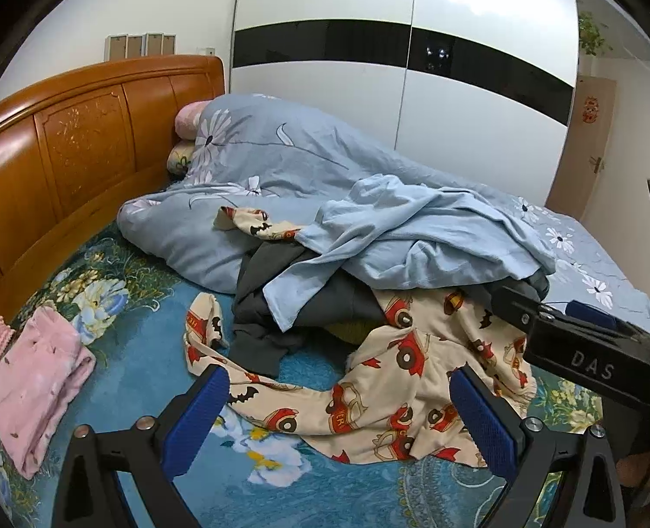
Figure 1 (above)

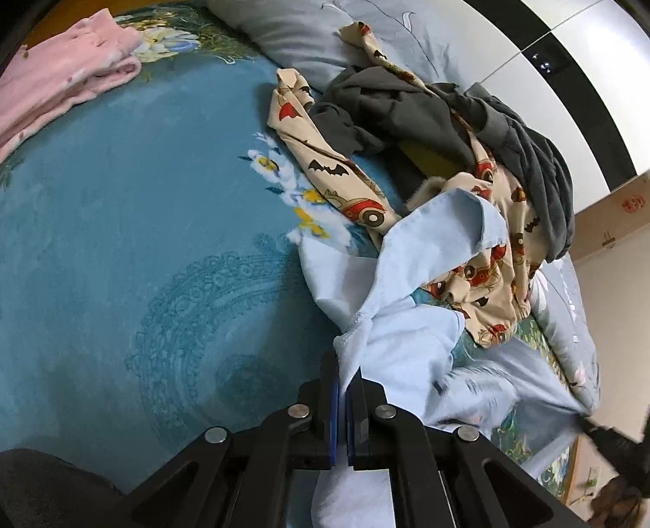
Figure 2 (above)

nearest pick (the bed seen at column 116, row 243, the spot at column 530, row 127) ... The bed seen at column 116, row 243.
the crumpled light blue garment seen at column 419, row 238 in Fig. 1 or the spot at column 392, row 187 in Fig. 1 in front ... The crumpled light blue garment seen at column 419, row 238 in Fig. 1.
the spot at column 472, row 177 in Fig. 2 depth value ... 29 centimetres.
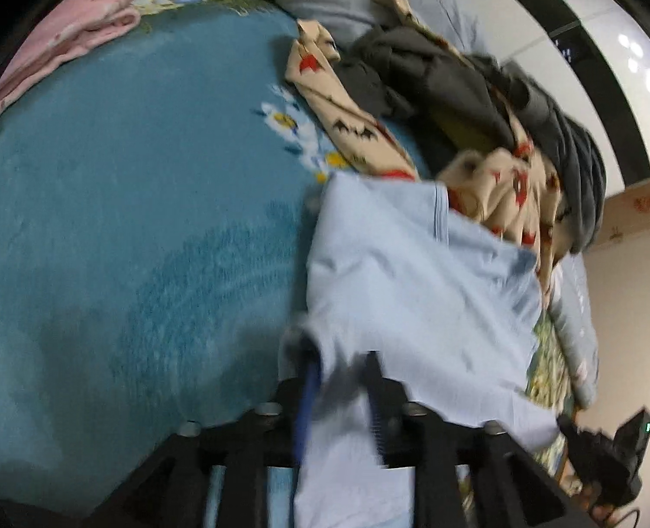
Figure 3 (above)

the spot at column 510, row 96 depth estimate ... 25 centimetres.
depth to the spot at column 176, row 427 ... 12 centimetres.
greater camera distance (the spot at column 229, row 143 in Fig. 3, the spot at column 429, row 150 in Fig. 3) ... The spot at column 429, row 150 in Fig. 3.
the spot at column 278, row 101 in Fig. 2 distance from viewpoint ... 29 centimetres.
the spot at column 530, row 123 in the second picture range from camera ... 104 centimetres.
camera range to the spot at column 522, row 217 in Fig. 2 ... 31 centimetres.
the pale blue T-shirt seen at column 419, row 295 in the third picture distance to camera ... 22 centimetres.
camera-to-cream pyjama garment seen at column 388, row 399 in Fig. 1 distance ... 27 centimetres.
